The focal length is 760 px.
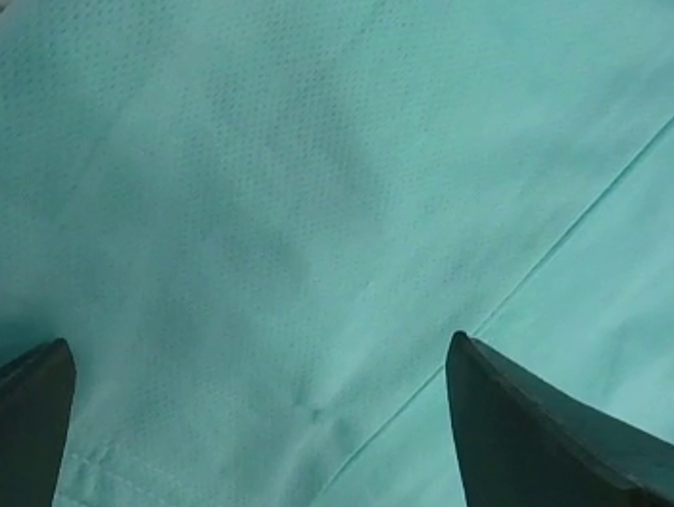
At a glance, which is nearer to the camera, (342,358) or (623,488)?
(623,488)

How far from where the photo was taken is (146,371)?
0.548ft

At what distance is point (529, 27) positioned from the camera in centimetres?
18.1

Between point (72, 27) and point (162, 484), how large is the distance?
11.6 centimetres

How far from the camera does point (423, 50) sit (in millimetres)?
169

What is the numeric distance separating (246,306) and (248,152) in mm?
39

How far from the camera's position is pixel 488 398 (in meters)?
0.123

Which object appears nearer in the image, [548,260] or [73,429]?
[73,429]

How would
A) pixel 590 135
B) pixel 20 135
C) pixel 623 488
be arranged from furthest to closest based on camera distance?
pixel 590 135 > pixel 20 135 > pixel 623 488

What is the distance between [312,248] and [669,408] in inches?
7.45

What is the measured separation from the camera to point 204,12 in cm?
13.4

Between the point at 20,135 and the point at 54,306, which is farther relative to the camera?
the point at 54,306

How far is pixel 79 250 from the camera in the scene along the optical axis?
13.9 centimetres

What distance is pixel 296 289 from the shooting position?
0.591ft

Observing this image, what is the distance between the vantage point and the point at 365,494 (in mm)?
229

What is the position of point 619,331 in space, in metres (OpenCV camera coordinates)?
(0.092, 0.026, 0.257)

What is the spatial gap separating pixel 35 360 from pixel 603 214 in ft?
0.544

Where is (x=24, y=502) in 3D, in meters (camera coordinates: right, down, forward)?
(-0.049, 0.039, 0.113)

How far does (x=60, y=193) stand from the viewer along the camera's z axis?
13.1cm

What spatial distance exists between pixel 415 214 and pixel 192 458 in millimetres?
83

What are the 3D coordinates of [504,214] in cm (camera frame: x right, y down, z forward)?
(4.4, -1.0, 20.4)

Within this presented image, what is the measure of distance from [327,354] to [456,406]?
0.055 meters

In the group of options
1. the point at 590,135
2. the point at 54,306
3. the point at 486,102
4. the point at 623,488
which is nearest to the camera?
the point at 623,488
